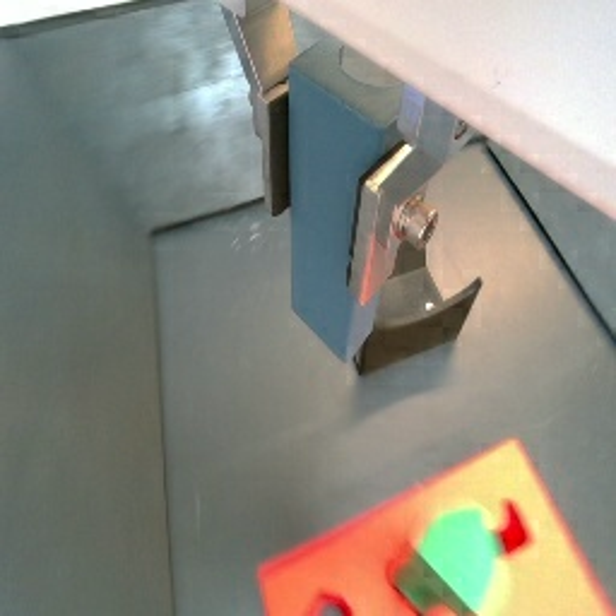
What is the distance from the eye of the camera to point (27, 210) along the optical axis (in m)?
0.362

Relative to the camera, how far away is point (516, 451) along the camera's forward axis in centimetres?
31.7

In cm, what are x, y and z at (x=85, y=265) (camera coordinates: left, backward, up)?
(22.2, -38.7, 3.5)

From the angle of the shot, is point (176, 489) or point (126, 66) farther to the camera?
point (126, 66)

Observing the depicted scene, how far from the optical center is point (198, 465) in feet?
1.198

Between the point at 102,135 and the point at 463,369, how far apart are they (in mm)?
477

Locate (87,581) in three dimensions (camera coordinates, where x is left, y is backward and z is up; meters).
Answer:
(0.154, -0.270, -0.147)

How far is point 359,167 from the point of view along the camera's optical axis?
0.121 metres

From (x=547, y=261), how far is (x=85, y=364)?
1.742 ft

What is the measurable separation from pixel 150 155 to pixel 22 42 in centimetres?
16.4

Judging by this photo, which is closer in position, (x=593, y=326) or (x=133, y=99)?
(x=593, y=326)

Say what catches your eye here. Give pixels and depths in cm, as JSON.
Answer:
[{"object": "dark fixture", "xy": [422, 326], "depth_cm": 37.7}]

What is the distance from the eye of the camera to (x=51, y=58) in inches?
17.48

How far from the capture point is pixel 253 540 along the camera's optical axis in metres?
0.336

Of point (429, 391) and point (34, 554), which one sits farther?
point (429, 391)

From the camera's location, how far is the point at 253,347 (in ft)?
1.384

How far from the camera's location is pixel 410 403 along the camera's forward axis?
0.391m

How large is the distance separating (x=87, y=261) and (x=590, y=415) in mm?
534
